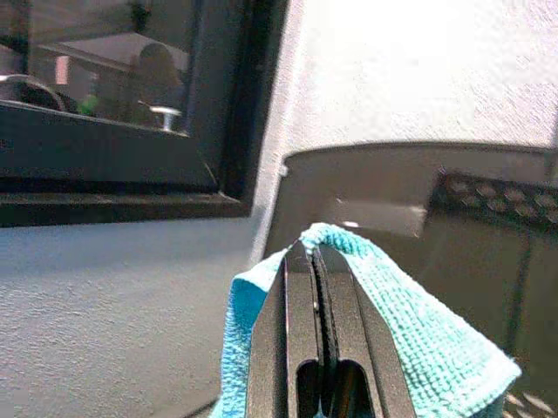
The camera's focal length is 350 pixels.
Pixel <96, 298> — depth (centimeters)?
Roughly 44.7 centimeters
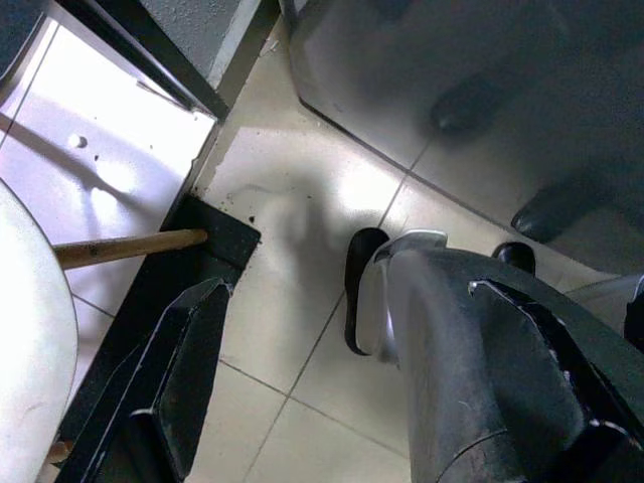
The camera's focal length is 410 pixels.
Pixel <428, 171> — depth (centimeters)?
Roughly 55.5 centimeters
